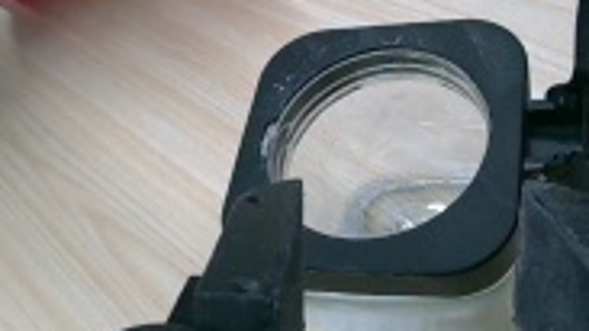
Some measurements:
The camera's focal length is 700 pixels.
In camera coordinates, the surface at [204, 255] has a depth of two hundred seventy-six millimetres.
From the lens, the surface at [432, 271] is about one hundred fifty millimetres away.
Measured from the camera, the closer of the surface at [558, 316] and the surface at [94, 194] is the surface at [558, 316].
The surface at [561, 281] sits eighty-one millimetres from the camera.
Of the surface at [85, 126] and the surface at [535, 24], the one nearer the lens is the surface at [535, 24].
